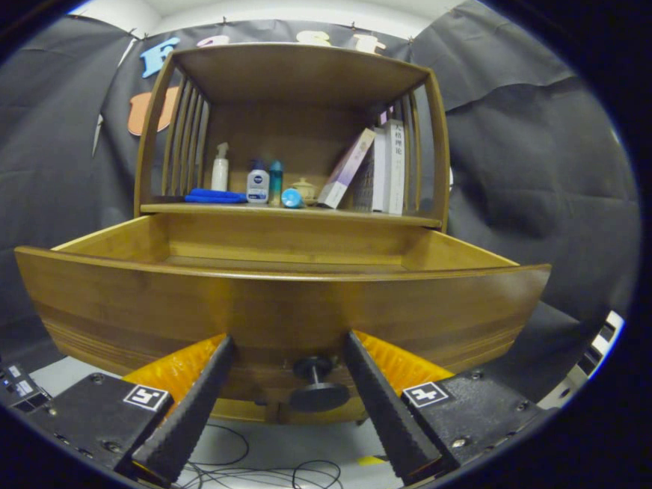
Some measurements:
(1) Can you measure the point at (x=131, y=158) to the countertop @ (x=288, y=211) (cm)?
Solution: 99.0
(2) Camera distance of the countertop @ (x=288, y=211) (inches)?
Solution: 13.8
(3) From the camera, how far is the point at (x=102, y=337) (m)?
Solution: 0.111
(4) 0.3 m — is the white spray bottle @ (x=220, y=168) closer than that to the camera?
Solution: no
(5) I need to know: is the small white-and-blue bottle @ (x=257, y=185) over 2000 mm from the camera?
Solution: no
